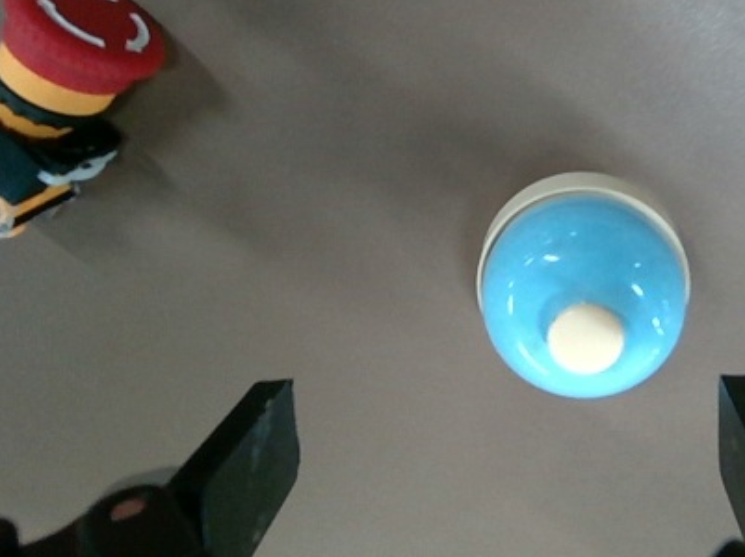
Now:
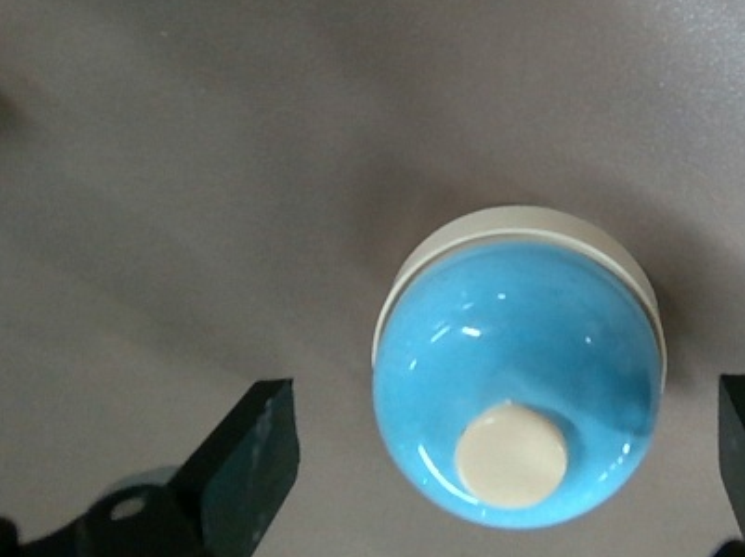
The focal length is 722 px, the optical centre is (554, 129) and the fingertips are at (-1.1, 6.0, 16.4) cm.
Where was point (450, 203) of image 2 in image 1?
[528, 172]
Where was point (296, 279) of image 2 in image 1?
[416, 230]
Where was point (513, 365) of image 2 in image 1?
[585, 278]
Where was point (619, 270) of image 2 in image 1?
[657, 217]
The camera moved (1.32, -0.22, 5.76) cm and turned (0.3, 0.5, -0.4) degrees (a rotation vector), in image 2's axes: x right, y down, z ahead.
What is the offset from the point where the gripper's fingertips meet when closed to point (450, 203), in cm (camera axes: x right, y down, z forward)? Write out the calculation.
Match in image 1: (528, 172)
Lens distortion: small
Corrected for the turn = (528, 172) rotated by (-0.3, -0.5, 0.4) degrees = (521, 176)
Disparity in x = 521 − 450 = 71 px
Pixels from centre = 521 − 554 = -33 px
Depth = (focal length × move right − pixels from centre × move ahead) ÷ disparity = (722 × 1.32 − (-33) × 5.76) ÷ 71 = (953.04 − (-190.08)) ÷ 71 = 1143.12 ÷ 71 = 16.1 cm
Right of the camera = (x − centre x) × depth ÷ focal length = (450 − 554) × 16.1 ÷ 722 = -2.3 cm
Down from the camera = (y − centre y) × depth ÷ focal length = (203 − 129) × 16.1 ÷ 722 = 1.7 cm
From the fingertips = (right, down, depth) − fingertips = (-2.3, 1.7, 16.1) − (-1.1, 6.0, 16.4) = (-1.2, -4.3, -0.3) cm
Between the fingers? no
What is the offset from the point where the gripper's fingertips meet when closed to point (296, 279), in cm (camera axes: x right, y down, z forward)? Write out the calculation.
Match in image 1: (416, 230)
Lens distortion: small
Corrected for the turn = (416, 230) rotated by (-0.3, -0.5, 0.4) degrees = (409, 233)
Disparity in x = 409 − 296 = 113 px
Pixels from centre = 409 − 554 = -145 px
Depth = (focal length × move right − pixels from centre × move ahead) ÷ disparity = (722 × 1.32 − (-145) × 5.76) ÷ 113 = (953.04 − (-835.2)) ÷ 113 = 1788.24 ÷ 113 = 15.8 cm
Right of the camera = (x − centre x) × depth ÷ focal length = (296 − 554) × 15.8 ÷ 722 = -5.6 cm
Down from the camera = (y − centre y) × depth ÷ focal length = (279 − 129) × 15.8 ÷ 722 = 3.3 cm
From the fingertips = (right, down, depth) − fingertips = (-5.6, 3.3, 15.8) − (-1.1, 6.0, 16.4) = (-4.5, -2.7, -0.6) cm
Between the fingers? no
